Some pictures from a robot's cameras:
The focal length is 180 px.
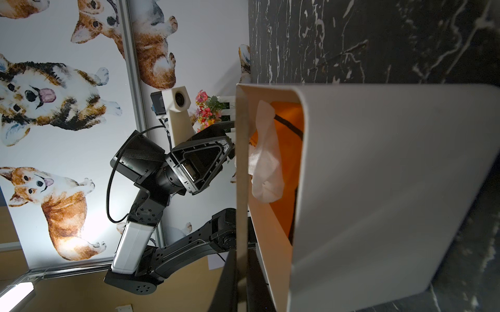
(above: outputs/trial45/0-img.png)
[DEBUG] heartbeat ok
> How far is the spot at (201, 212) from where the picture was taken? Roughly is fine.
77 cm.
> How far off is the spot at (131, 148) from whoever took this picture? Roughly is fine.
31 cm.
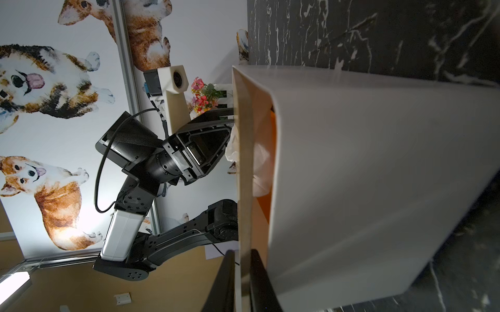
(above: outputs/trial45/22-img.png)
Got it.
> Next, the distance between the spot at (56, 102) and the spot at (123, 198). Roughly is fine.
57 cm.
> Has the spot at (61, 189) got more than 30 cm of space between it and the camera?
Yes.
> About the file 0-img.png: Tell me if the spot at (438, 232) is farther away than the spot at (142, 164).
No.
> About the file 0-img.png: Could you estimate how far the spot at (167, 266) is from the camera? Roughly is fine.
44 cm.
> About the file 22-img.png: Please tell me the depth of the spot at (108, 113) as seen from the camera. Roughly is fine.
64 cm.
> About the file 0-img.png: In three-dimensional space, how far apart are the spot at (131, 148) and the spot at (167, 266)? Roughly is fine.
30 cm.
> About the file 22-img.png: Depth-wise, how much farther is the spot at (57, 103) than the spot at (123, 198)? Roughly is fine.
28 cm.
